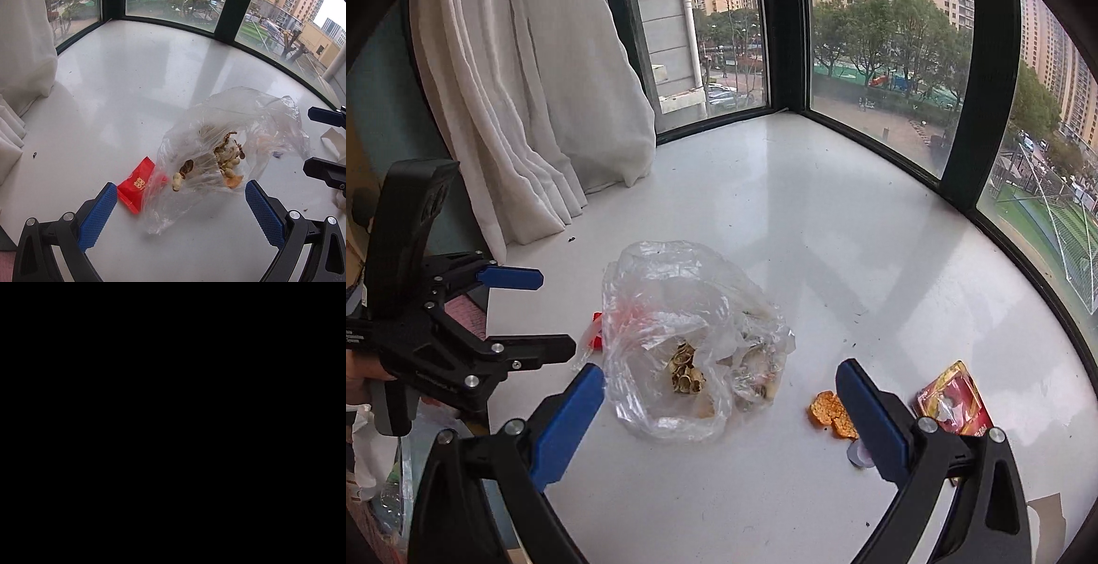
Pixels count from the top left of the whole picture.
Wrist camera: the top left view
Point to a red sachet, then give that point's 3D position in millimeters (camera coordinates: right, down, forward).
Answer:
[137, 184], at (-48, 58, 206)

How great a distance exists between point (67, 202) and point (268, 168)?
0.350m

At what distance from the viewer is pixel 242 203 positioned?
0.220m

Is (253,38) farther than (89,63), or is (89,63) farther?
(253,38)

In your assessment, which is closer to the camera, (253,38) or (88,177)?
(88,177)

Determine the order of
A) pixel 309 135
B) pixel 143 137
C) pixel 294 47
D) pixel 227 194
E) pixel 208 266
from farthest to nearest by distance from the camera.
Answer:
pixel 294 47, pixel 309 135, pixel 143 137, pixel 227 194, pixel 208 266

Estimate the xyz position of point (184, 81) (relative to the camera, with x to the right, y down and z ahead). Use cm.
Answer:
(2.6, -13.5, 33.7)

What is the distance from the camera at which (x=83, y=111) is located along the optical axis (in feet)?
0.858

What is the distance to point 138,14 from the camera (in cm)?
49.0

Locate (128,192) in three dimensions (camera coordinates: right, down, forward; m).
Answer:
(-0.060, 0.070, 0.199)

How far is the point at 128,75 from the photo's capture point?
324 mm

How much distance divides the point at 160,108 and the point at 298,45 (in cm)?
59.6

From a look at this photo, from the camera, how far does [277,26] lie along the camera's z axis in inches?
14.13

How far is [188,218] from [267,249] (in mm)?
157

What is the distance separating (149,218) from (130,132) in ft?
0.456

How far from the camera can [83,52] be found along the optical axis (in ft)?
1.177

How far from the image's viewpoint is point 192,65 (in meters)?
0.375

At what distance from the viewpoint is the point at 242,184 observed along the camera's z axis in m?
0.237
